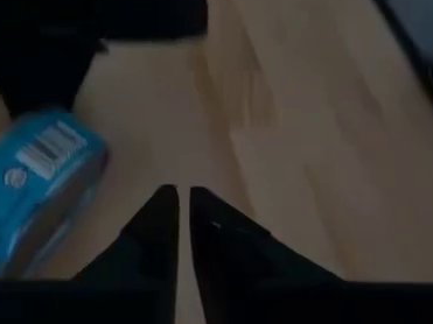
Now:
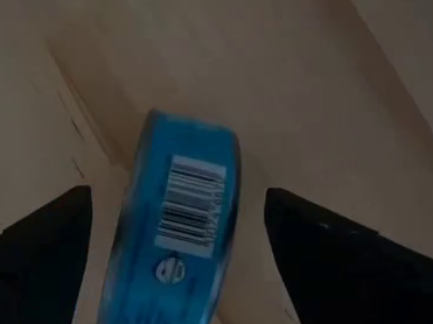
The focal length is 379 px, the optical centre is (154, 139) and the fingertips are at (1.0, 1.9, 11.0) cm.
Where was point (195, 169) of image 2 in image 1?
[67, 131]
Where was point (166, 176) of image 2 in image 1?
[45, 127]
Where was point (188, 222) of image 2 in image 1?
[45, 152]
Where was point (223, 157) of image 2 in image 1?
[86, 135]
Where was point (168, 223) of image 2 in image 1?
[32, 147]
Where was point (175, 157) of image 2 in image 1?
[59, 122]
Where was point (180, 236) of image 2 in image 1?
[35, 158]
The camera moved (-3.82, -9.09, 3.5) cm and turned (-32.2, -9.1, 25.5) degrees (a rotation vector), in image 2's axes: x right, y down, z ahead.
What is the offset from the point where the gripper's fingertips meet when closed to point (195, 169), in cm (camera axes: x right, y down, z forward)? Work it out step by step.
Same point in image 1: (67, 131)
Lens distortion: small
With the camera's turn undone = (67, 131) rotated by (32.2, 9.1, -25.5) degrees = (73, -66)
Parallax in y = -66 − 169 = -235 px
Pixels from centre = -66 − 139 = -205 px
Depth = (focal length × move down − pixels from centre × move ahead) / parallax = (379 × (-9.09) − (-205) × 3.5) / (-235) = (-3445.11 − (-717.5)) / (-235) = -2727.61 / (-235) = 11.6 cm
Right of the camera = (x − centre x) × depth / focal length = (195 − 154) × 11.6 / 379 = 1.3 cm
Down from the camera = (y − centre y) × depth / focal length = (169 − 139) × 11.6 / 379 = 0.9 cm
Offset = (right, down, depth) − fingertips = (1.3, 0.9, 11.6) − (1.0, 1.9, 11.0) = (0.3, -1.0, 0.6) cm
Between the fingers? maybe
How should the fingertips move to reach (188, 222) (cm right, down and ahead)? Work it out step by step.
Same point in image 1: (45, 152)
Lens distortion: small
With the camera's turn undone = (45, 152) rotated by (32.2, 9.1, -25.5) degrees = (66, -31)
Parallax in y = -31 − 222 = -253 px
Pixels from centre = -31 − 139 = -170 px
Depth = (focal length × move down − pixels from centre × move ahead) / parallax = (379 × (-9.09) − (-170) × 3.5) / (-253) = (-3445.11 − (-595)) / (-253) = -2850.11 / (-253) = 11.3 cm
Right of the camera = (x − centre x) × depth / focal length = (188 − 154) × 11.3 / 379 = 1.0 cm
Down from the camera = (y − centre y) × depth / focal length = (222 − 139) × 11.3 / 379 = 2.5 cm
Offset = (right, down, depth) − fingertips = (1.0, 2.5, 11.3) − (1.0, 1.9, 11.0) = (0.0, 0.6, 0.3) cm
Between the fingers? yes
